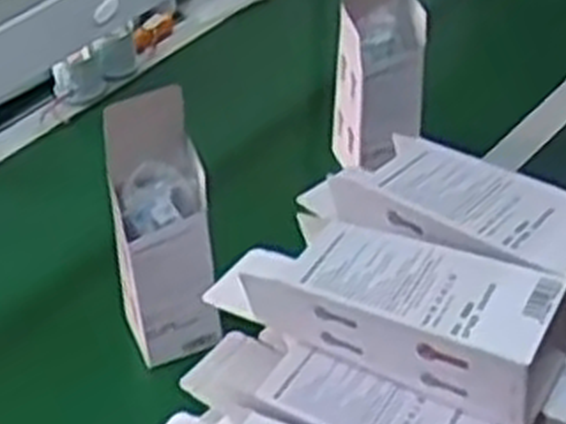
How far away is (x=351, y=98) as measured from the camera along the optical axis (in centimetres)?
104.7

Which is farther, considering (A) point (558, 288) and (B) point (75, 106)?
(B) point (75, 106)

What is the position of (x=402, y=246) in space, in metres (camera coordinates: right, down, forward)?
(0.073, 0.021, 0.678)

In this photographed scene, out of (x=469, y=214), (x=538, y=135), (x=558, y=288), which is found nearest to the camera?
(x=558, y=288)

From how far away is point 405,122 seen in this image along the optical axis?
1.04 meters

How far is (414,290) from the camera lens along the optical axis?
0.65m

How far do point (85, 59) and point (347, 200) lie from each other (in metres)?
0.51

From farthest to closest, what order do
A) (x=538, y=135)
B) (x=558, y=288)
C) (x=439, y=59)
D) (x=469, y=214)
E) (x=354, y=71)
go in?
1. (x=439, y=59)
2. (x=538, y=135)
3. (x=354, y=71)
4. (x=469, y=214)
5. (x=558, y=288)

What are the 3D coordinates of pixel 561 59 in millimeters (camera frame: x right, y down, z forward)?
(292, -160, 1159)

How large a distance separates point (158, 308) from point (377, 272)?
31.0cm

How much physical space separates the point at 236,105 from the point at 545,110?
382 millimetres

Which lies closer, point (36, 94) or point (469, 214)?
point (469, 214)

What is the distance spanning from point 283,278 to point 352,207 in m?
0.10

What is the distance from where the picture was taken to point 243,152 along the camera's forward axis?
54.05 inches

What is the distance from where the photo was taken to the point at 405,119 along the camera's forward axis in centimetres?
103.6

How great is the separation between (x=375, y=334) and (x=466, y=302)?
58 millimetres

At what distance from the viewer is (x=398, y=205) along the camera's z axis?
71.7cm

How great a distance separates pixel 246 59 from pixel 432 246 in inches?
27.40

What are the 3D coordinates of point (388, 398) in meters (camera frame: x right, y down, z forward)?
(0.065, 0.114, 0.683)

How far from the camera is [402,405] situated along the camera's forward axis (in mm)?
678

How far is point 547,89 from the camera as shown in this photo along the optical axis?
3.842 ft

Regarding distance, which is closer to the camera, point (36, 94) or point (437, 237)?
point (437, 237)

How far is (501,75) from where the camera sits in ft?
4.31
